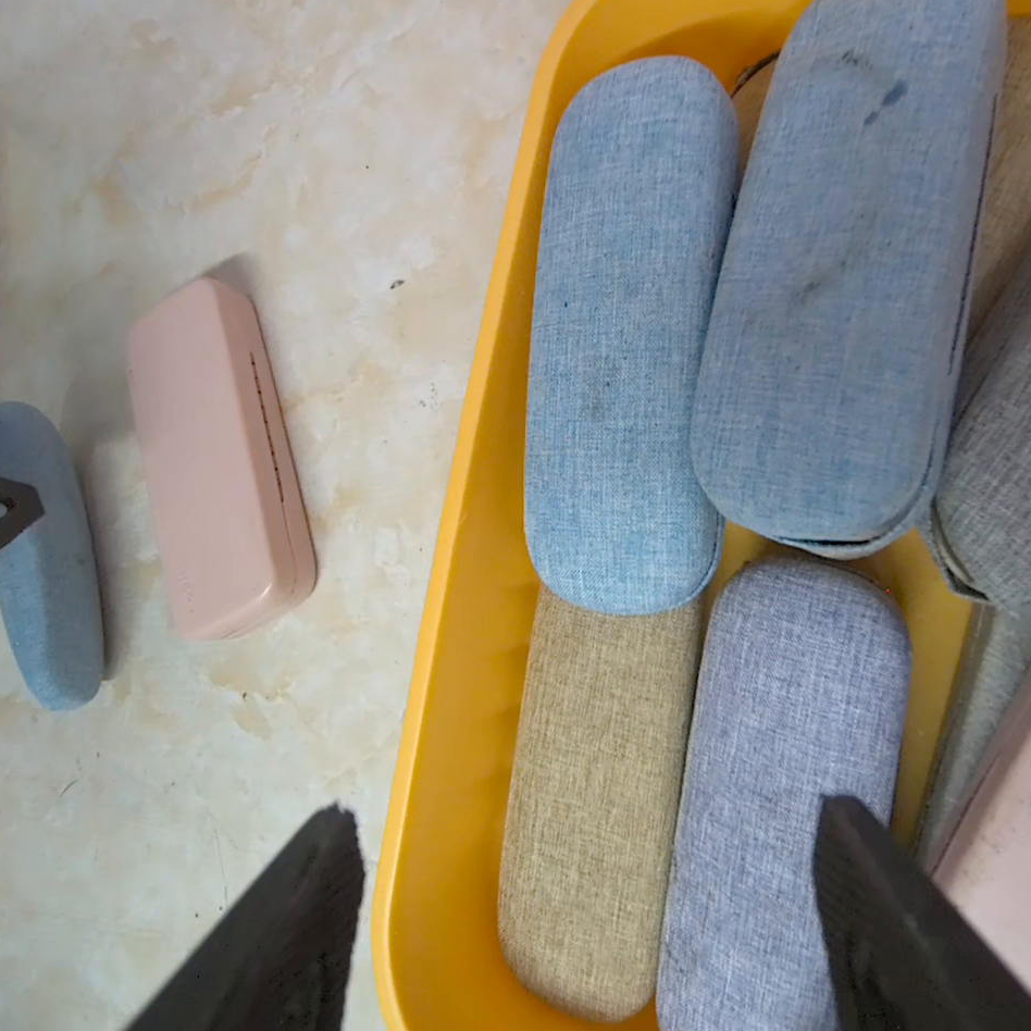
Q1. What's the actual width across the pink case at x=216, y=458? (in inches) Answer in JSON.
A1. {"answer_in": 3.0}

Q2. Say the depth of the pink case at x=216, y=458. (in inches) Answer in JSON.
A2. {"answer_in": 13.9}

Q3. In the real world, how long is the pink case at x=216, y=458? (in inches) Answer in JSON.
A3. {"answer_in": 6.7}

